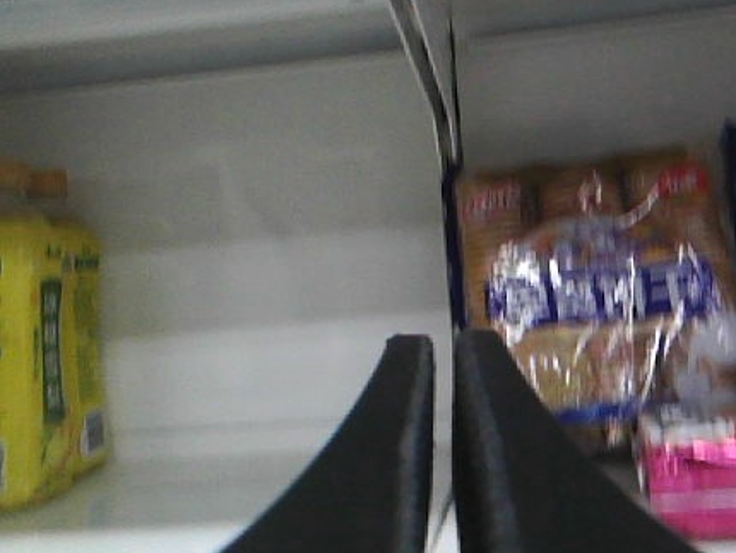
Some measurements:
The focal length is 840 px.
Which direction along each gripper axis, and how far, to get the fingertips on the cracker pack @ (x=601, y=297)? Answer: In the gripper's own frame, the offset from the fingertips to the cracker pack @ (x=601, y=297) is 0.103 metres to the right, 0.176 metres down and 0.348 metres forward.
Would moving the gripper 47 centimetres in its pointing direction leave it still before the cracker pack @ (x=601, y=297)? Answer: nope
